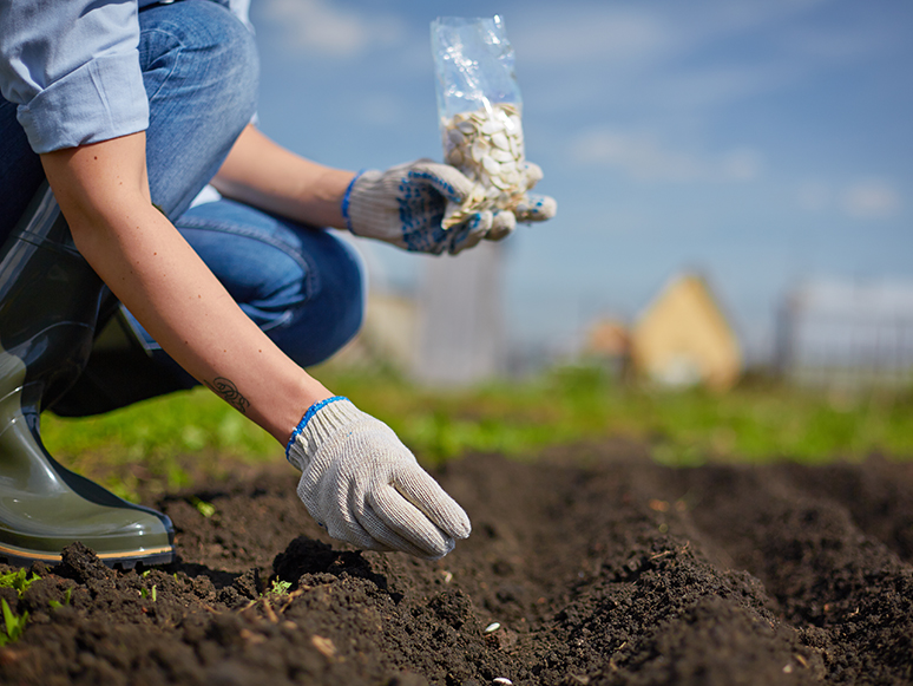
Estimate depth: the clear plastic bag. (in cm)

~105 centimeters

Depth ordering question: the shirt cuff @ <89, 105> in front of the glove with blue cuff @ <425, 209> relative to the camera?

yep

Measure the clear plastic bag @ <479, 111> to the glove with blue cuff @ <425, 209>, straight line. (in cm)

~11 centimeters

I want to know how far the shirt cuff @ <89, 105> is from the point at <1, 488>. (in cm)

~35 centimeters

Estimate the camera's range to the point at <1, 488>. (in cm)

~91 centimeters

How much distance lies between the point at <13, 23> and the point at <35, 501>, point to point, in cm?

~41 centimeters

